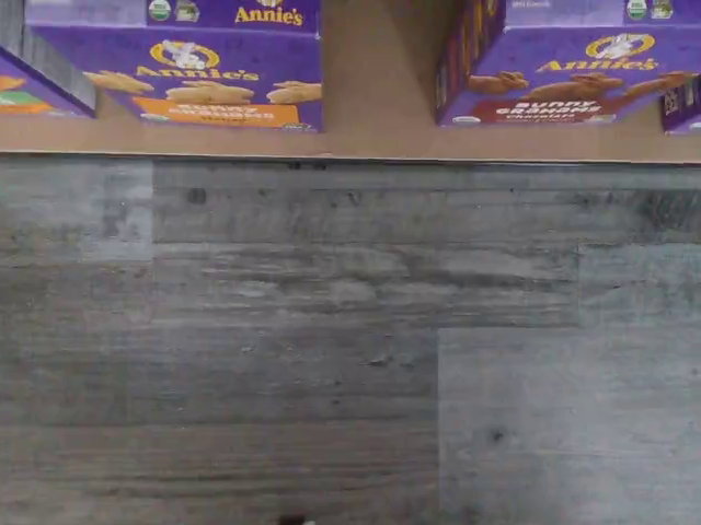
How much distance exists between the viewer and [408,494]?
0.578 m

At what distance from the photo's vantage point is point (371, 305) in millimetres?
579

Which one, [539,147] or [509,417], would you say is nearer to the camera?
[539,147]

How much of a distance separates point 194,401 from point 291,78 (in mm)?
314

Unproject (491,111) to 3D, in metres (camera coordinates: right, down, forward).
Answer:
(0.092, -0.115, 0.465)

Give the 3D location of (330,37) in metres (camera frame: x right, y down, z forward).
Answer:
(-0.023, -0.183, 0.512)

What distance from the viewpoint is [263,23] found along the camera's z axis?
30.9 centimetres

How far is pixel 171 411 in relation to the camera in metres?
0.569

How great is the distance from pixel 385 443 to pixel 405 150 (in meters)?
0.253

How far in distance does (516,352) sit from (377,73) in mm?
267

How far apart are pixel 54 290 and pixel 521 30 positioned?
17.28 inches

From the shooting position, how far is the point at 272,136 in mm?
507

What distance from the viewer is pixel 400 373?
22.79 inches

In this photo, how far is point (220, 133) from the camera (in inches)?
19.86

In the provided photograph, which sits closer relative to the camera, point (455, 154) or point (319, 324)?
point (455, 154)

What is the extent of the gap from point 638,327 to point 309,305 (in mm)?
292

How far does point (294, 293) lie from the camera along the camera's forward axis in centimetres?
57.6

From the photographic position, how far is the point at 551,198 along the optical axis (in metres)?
0.589

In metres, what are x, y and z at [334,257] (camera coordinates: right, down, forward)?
(-0.022, -0.015, 0.578)

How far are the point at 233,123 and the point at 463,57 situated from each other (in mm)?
174

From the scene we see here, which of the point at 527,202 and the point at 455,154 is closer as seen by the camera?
the point at 455,154
